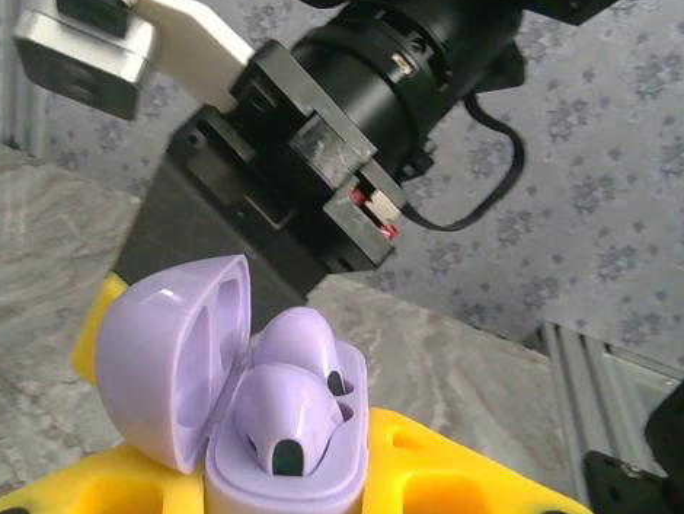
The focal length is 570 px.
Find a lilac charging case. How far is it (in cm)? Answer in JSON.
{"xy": [274, 513], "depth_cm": 6.3}
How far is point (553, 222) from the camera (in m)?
0.62
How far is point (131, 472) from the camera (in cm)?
6.9
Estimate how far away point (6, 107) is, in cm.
77.2
